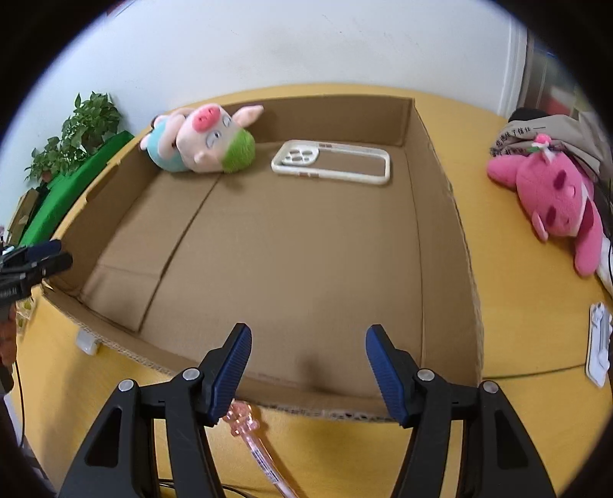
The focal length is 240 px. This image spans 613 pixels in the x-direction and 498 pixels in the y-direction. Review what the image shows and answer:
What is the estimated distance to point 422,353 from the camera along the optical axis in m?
0.15

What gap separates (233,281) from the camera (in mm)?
206

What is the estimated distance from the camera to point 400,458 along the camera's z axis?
11.5 cm

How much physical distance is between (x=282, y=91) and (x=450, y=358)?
75.7 centimetres

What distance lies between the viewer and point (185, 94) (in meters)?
0.66

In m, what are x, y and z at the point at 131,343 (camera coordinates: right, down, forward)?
(-0.147, 0.065, 0.146)

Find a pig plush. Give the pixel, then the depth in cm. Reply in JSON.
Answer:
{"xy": [203, 144], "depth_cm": 24.1}

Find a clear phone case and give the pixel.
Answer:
[333, 163]

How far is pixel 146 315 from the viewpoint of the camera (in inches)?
7.63

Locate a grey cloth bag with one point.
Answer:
(546, 129)

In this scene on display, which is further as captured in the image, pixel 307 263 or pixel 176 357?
pixel 307 263

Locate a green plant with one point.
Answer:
(81,130)

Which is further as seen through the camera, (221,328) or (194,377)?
(221,328)

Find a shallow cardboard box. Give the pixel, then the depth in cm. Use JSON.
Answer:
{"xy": [444, 215], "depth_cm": 14.7}

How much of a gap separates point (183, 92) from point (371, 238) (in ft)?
3.23

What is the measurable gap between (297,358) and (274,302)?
0.05m

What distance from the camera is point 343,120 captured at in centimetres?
28.1

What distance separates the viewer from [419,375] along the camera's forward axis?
0.235ft

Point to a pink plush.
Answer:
[556, 199]

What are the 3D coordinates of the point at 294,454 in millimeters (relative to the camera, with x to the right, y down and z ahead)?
(-10, 134, 127)

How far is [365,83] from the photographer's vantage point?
0.57 meters

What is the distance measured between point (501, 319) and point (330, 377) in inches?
6.52

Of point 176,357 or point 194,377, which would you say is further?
point 176,357
